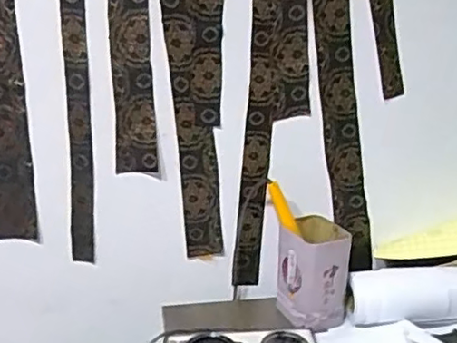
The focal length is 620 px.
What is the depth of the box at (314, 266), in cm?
73.8
